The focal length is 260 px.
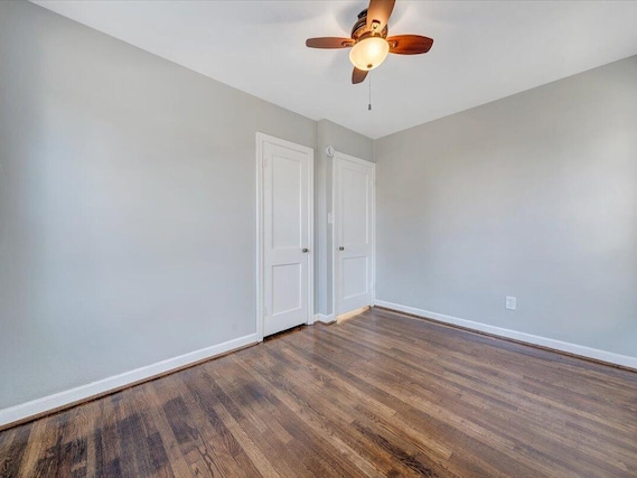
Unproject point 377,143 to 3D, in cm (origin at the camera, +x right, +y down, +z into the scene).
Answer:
(89, -143, 387)

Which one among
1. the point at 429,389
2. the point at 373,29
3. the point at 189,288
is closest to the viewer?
the point at 373,29

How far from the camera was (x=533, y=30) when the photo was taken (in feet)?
5.91

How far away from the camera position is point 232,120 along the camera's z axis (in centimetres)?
249

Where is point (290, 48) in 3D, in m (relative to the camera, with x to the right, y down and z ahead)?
(-0.22, -1.47, 1.99)

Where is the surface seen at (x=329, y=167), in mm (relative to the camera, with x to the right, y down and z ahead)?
(140, -902, 3242)

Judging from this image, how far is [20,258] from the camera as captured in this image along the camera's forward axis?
5.07 ft

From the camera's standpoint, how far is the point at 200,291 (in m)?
2.29

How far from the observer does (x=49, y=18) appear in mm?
1646

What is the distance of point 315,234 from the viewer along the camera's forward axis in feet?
10.6

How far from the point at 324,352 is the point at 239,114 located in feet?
8.04

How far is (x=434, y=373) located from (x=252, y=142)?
2676 mm

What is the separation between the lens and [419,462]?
1270mm

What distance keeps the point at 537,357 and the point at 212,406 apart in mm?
2748

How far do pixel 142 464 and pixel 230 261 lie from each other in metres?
1.50

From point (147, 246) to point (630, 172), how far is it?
12.8 ft

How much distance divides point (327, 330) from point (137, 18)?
3117 millimetres

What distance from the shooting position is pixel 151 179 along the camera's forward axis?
2.02 m

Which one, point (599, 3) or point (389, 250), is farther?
point (389, 250)

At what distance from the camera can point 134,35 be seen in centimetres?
185

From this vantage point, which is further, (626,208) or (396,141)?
(396,141)

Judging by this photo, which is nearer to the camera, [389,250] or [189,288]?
[189,288]

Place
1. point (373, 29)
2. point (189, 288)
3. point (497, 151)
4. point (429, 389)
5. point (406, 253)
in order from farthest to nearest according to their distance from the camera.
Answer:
point (406, 253) > point (497, 151) > point (189, 288) > point (429, 389) > point (373, 29)
